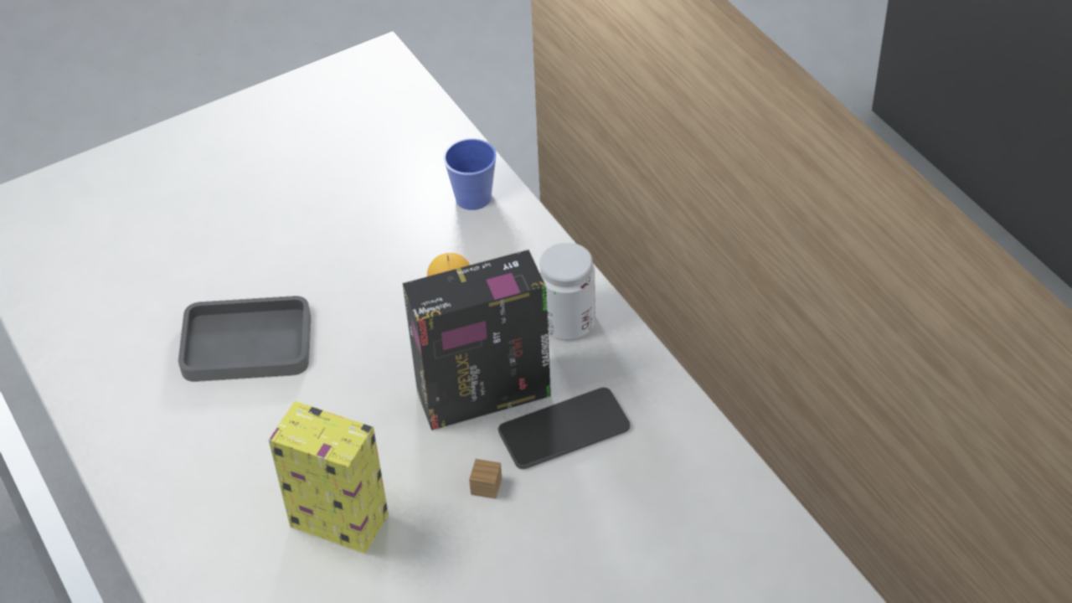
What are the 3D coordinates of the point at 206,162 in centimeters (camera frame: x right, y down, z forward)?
(-47.0, -19.9, 240.4)

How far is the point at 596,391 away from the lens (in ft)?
6.844

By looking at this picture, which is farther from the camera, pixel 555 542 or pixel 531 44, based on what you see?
pixel 531 44

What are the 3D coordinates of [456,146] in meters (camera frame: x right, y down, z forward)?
(-0.109, -0.212, 2.300)

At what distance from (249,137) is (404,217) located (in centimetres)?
29.0

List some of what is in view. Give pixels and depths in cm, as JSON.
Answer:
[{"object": "box", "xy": [329, 476], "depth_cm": 185.2}, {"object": "cube", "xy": [485, 478], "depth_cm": 197.4}]

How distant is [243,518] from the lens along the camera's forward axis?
198.6 centimetres

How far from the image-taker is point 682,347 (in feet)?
9.005

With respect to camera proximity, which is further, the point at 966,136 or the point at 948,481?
the point at 966,136

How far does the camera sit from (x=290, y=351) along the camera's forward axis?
2154mm

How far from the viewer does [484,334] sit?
1968mm

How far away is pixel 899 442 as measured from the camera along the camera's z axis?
2235 mm

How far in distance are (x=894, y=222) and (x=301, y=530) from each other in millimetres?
795

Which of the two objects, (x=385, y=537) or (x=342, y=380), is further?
(x=342, y=380)

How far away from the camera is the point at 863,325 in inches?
86.21

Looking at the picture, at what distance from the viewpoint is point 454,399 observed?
203.5 centimetres

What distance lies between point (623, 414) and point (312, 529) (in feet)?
1.316

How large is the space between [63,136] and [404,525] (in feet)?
6.172
